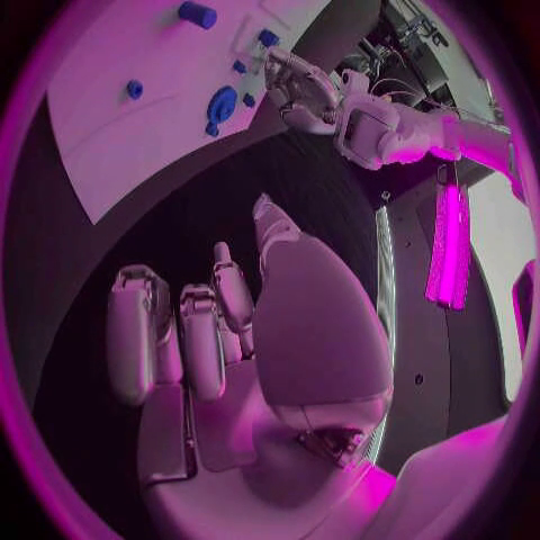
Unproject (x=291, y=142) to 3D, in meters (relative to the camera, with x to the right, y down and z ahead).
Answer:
(0.260, -0.988, 1.265)

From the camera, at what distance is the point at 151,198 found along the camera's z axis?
237 mm

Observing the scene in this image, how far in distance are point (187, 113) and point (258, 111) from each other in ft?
0.817

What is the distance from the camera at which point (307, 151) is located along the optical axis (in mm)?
1409

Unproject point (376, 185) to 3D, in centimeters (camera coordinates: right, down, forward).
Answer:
(222.7, -136.1, 238.9)

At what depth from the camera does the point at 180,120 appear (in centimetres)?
16.1

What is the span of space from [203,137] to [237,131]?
12.7cm

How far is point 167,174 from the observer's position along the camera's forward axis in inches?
9.39

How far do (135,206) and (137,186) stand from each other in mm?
38

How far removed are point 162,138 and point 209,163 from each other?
0.204 meters

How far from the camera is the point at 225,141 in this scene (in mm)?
331

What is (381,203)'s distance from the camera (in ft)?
8.176

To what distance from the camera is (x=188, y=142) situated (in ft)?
0.695

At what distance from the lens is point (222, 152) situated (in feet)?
1.176

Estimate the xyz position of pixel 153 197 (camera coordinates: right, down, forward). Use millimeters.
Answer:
(-221, -115, 241)

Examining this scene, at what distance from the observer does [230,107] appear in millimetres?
204

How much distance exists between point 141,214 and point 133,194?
0.055 metres

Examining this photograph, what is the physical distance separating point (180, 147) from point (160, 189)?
0.283 ft
